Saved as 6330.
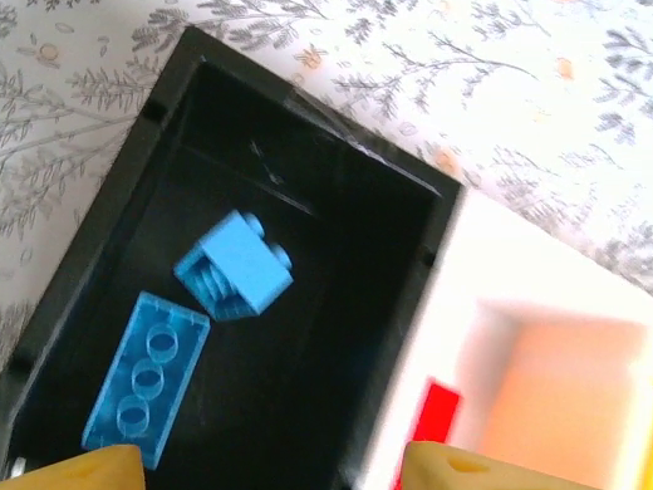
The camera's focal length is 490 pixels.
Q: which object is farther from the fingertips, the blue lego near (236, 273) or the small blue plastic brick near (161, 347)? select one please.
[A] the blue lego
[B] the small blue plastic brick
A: B
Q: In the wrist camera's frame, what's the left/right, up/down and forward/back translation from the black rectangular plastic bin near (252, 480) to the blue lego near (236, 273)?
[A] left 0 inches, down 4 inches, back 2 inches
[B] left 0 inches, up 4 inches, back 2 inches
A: B
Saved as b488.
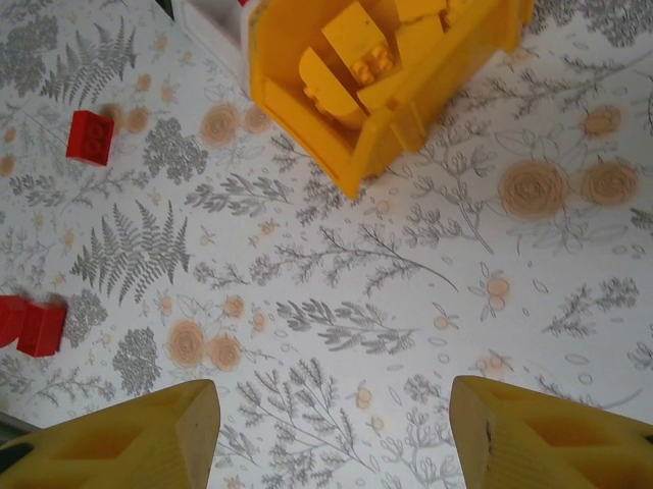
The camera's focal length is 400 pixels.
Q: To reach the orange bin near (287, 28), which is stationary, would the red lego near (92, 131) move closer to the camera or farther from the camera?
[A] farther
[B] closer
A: B
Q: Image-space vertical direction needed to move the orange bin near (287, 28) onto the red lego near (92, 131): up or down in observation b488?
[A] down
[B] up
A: A
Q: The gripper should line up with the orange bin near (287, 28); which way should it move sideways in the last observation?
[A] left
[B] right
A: A
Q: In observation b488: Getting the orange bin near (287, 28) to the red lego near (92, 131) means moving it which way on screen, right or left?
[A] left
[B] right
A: A
